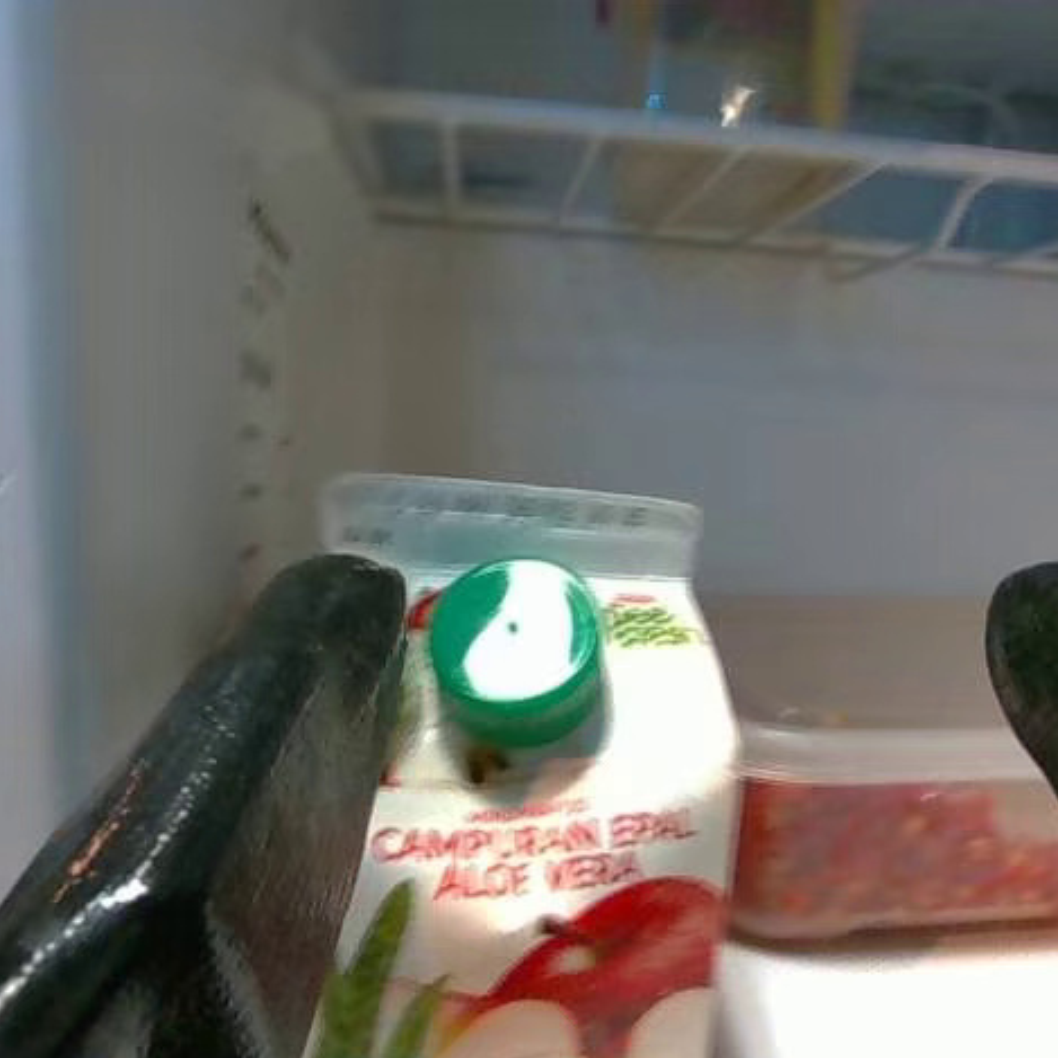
- Judging by the image, how wide do you think the green cap is?
- 23 mm
- The green cap is how far from the camera?
[A] 75 mm
[B] 128 mm
- B
- Quick one: depth of the juice carton?
[A] 125 mm
[B] 241 mm
- A
